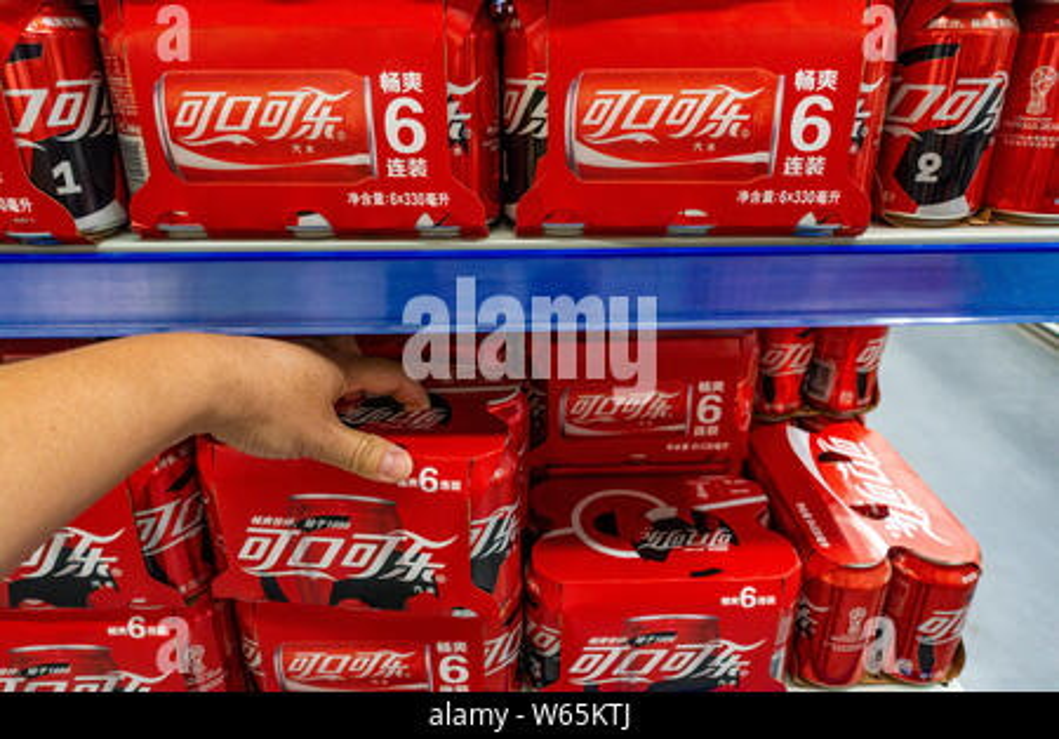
What's the camera-distance offset of pixel [860, 516] beyond the glossy red packaging at [375, 518] in centimetres?
About 11.8 centimeters.
What's the camera-distance offset of pixel [629, 547] beyond pixel [132, 318] in centimetres?
About 17.1 centimeters.
Is pixel [707, 617] more than 40 centimeters from where the picture was taken?
Yep.
Determine the distance from the glossy red packaging at [375, 518] to pixel [629, 547]. Use centimetres.
Straight line: 19.1 centimeters.
For the log: distance between pixel [860, 516] and pixel [707, 617] in centimetres?
About 16.5 centimeters.
